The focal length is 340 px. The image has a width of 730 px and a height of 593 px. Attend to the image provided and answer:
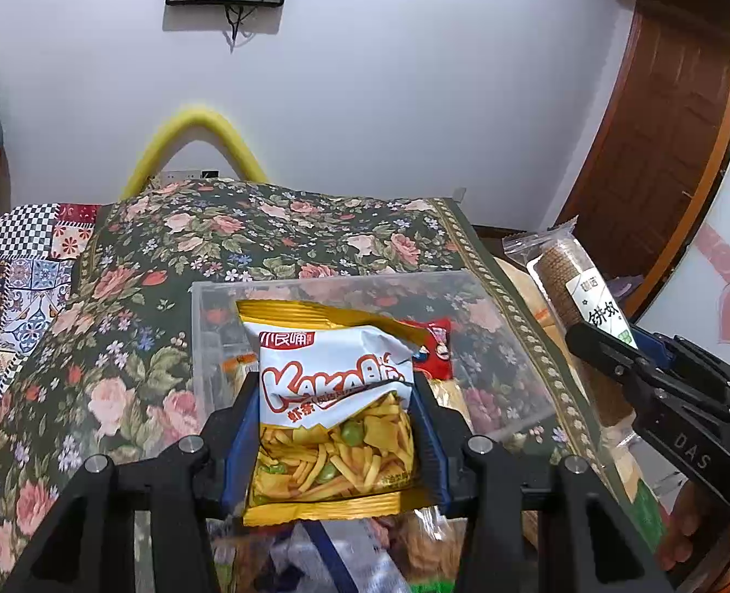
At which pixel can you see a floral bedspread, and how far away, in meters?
(282, 237), 0.449 meters

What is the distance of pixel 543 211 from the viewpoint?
1990mm

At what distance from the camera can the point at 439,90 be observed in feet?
3.958

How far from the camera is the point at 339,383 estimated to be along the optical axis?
0.101 meters

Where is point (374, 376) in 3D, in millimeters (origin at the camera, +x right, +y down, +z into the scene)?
(3, 25, 103)

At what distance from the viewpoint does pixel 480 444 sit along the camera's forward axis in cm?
7.6

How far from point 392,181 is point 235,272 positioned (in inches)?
50.31

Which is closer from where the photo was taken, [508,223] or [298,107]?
[298,107]

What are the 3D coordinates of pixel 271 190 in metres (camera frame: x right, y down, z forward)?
(-0.175, -0.202, 0.599)

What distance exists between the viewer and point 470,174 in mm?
1588

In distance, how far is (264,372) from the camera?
10.0cm

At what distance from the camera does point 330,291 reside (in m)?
0.265

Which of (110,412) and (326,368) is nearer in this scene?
(326,368)

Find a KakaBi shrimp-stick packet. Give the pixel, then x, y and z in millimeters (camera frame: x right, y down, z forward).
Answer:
[337,406], at (-8, 34, 99)

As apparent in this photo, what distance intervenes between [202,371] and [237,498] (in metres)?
0.127

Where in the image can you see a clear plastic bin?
(205, 335)

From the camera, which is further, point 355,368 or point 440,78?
point 440,78

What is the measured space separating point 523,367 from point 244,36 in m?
1.213

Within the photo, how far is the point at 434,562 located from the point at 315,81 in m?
1.312

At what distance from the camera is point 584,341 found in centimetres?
14.1
